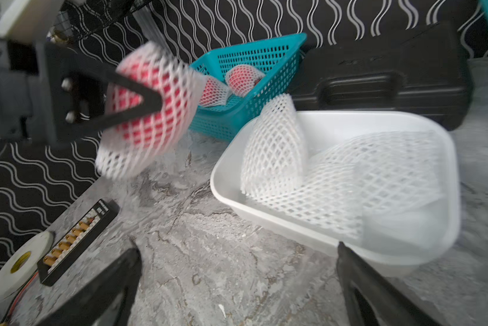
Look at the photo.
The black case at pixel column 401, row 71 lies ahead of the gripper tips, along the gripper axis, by 22 centimetres.
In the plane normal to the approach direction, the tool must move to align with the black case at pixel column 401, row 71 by 22 centimetres right and 5 centimetres up.
